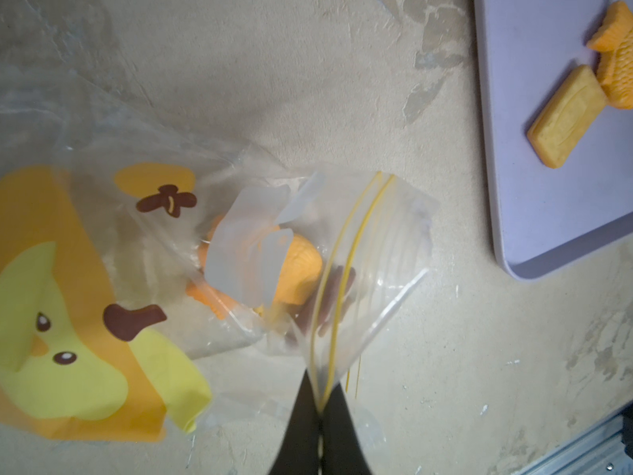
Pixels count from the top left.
1. Please compare the spot at x=39, y=224 and the rectangular yellow biscuit near x=565, y=117 and say which is nearer to the camera.
The spot at x=39, y=224
2. distance from the orange fish cookie near x=300, y=266 to the orange fish biscuit near x=626, y=67?
Approx. 0.251 metres
3. If I'm looking through this camera, how far away is the orange fish cookie near x=300, y=266?
Approx. 0.133 metres
4. What's the camera depth reading for the spot at x=48, y=270?
Approx. 0.129 metres
5. Quick sanity check: the resealable bag near x=129, y=263 more than 0.26 metres out from the camera?
No
